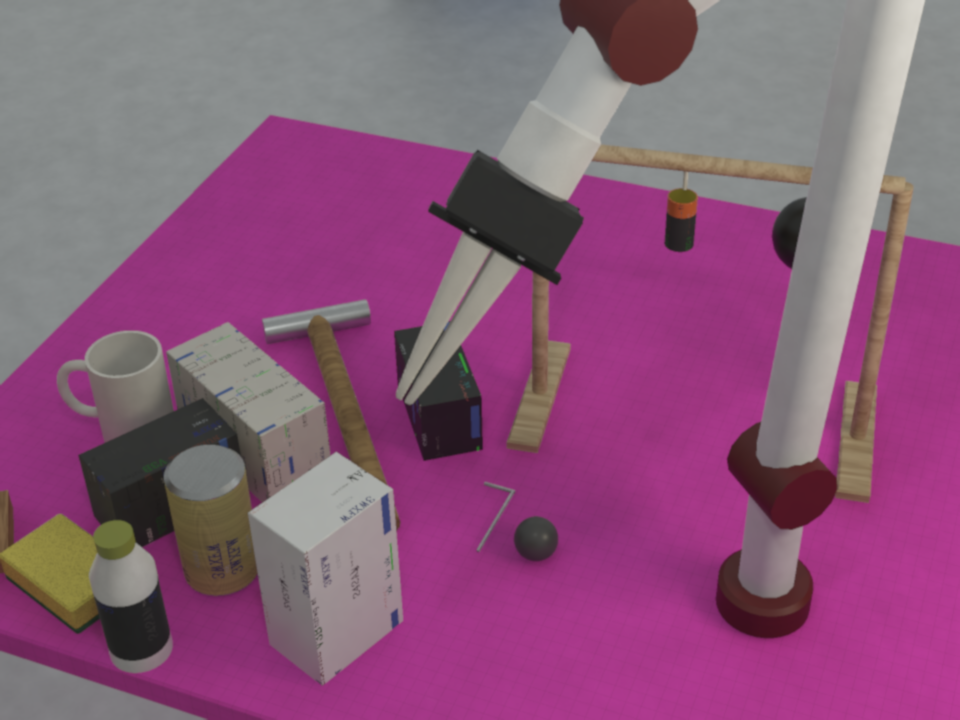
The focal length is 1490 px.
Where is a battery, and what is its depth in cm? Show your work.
Pixel: (680, 220)
Endpoints: (678, 251), (683, 190)
Apparent size = sqrt((683 - 678)^2 + (251 - 190)^2) = 61 px
True size: about 5.4 cm
Distance = focal length * true size / apparent size = 1490 * 5.4 / 61 = 131.9 cm
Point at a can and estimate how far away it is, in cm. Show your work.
Pixel: (212, 519)
Endpoints: (199, 446), (228, 594)
Apparent size = sqrt((228 - 199)^2 + (594 - 446)^2) = 151 px
True size: about 13.3 cm
Distance = focal length * true size / apparent size = 1490 * 13.3 / 151 = 131.2 cm
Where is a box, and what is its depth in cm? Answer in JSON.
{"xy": [442, 403], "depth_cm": 136.5}
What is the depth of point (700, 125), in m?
3.563
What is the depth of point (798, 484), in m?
1.123
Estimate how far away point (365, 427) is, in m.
1.413
